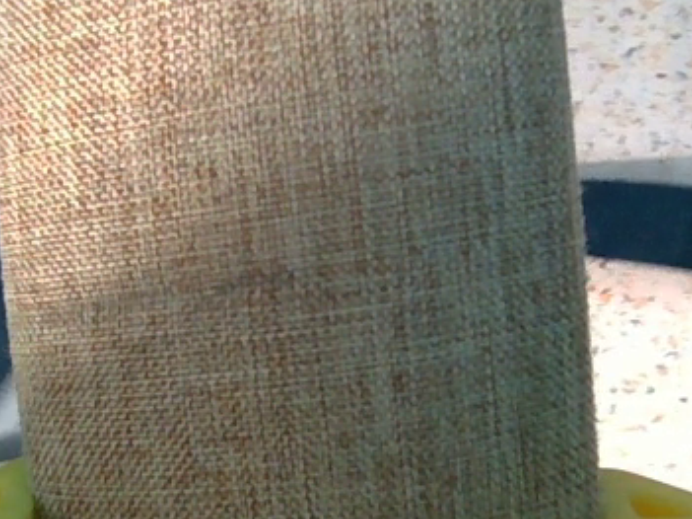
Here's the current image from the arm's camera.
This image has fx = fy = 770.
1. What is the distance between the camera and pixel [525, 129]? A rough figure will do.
~7 centimeters.
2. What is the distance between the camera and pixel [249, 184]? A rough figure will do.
~7 centimeters.
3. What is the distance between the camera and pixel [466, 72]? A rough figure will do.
~7 centimeters.
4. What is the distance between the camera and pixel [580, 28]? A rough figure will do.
~24 centimeters.
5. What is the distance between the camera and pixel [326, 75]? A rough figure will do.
~7 centimeters.
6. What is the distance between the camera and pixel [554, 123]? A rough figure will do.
~7 centimeters.
